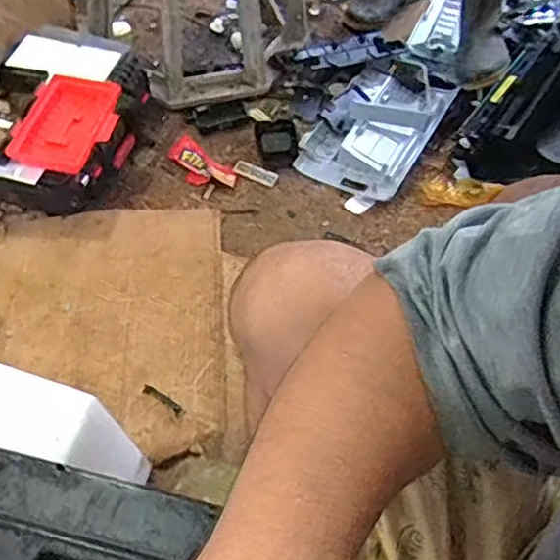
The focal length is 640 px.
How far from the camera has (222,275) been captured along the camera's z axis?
1.06 m

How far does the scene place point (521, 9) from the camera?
141.2 centimetres

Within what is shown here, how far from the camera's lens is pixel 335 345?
32.4cm

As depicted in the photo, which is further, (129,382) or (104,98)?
(104,98)

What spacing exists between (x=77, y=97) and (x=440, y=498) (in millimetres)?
927

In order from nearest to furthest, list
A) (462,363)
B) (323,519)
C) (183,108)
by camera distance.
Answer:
(323,519)
(462,363)
(183,108)

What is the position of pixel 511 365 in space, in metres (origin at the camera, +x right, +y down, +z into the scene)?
(0.101, 0.037, 0.283)

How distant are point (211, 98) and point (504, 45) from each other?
60.5 cm

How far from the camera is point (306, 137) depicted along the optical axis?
128.1cm

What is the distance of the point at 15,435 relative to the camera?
1.976ft

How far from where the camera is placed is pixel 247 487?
26.5cm

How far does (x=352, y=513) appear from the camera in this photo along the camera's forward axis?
260 mm

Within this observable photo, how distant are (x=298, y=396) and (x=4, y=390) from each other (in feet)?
1.41

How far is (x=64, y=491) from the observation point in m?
0.53

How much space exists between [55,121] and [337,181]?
51.5 cm

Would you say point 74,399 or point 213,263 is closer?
point 74,399

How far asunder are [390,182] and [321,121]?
19.8cm

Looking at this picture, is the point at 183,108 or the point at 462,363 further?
the point at 183,108

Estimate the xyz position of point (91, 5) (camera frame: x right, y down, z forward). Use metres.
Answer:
(-0.368, -0.536, 1.258)

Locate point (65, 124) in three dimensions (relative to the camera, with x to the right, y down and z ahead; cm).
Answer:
(-36.0, -26.0, 107.5)

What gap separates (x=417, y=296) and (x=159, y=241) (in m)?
0.82

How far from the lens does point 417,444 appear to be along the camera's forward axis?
0.30m

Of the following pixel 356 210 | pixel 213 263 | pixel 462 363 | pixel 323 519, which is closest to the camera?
pixel 323 519
